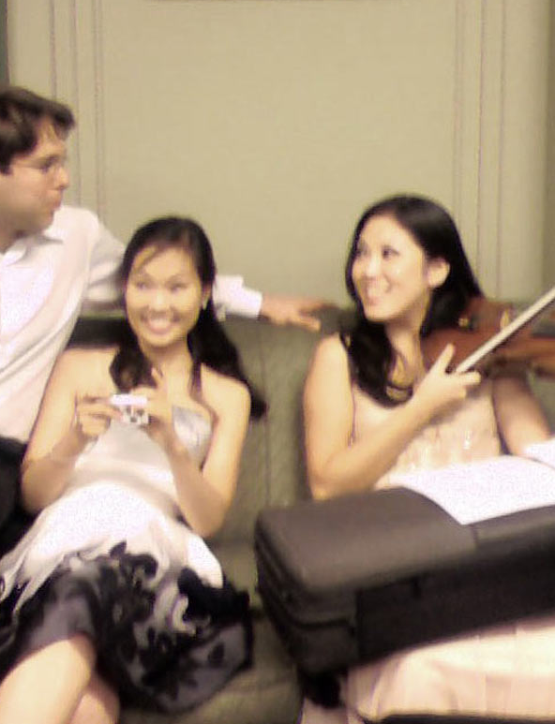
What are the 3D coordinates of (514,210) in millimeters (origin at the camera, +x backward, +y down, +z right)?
(-2684, -344, 537)

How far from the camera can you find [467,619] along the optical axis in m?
1.62

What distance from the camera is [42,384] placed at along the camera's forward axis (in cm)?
210

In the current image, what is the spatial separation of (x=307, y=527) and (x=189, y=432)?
0.43 metres

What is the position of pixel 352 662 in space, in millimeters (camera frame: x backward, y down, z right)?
(-1610, 395, 99)

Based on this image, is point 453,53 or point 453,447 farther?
point 453,53

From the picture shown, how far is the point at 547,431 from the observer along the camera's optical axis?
2.13 metres

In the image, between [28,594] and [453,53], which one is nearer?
[28,594]

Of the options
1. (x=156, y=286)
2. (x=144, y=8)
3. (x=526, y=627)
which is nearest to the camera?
(x=526, y=627)

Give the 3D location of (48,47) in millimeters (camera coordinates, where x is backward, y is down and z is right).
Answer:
(-2545, -674, -491)

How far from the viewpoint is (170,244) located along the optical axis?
2049 millimetres

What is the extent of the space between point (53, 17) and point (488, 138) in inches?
38.8

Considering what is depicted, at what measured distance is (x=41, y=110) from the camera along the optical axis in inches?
79.8

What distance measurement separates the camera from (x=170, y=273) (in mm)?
2021

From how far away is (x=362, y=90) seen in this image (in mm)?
2607

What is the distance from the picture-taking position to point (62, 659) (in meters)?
1.70

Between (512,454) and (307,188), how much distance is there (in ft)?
2.81

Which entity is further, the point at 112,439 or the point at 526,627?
the point at 112,439

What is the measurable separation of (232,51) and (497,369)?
1005 mm

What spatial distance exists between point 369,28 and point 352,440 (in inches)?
39.4

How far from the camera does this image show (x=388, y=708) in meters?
1.60

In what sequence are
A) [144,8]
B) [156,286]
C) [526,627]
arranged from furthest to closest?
[144,8], [156,286], [526,627]

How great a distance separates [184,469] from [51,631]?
0.32 metres
